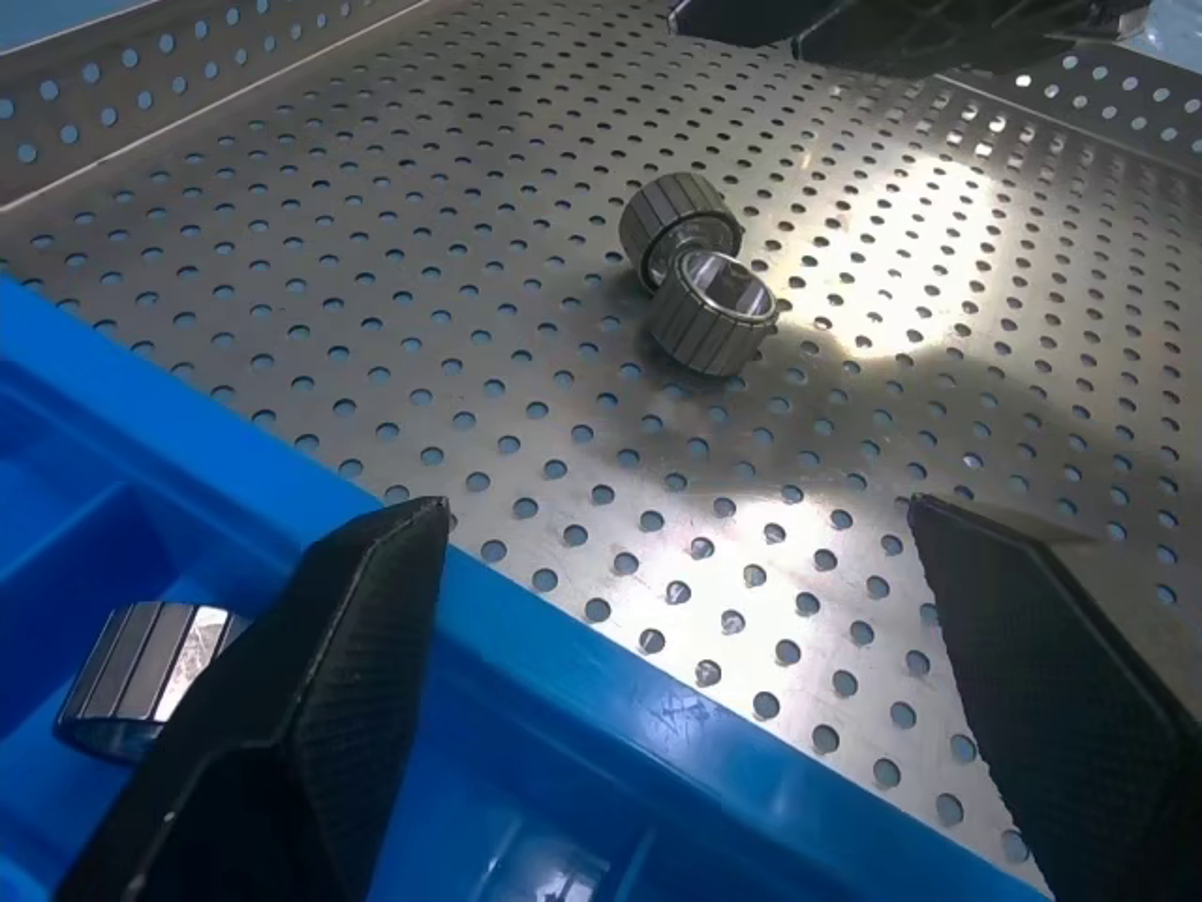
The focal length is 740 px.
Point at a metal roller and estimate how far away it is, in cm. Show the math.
Position in the image: (710, 318)
Endpoints: (687, 366), (738, 263)
Size in pixels = sqrt((738 - 687)^2 + (366 - 263)^2) = 115 px
Physical size ≈ 3.5 cm
Depth = focal length * physical size / size in pixels = 740 * 3.5 / 115 = 22.5 cm
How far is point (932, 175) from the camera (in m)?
0.328
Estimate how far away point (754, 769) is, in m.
0.101
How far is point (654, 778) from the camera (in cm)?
10.2
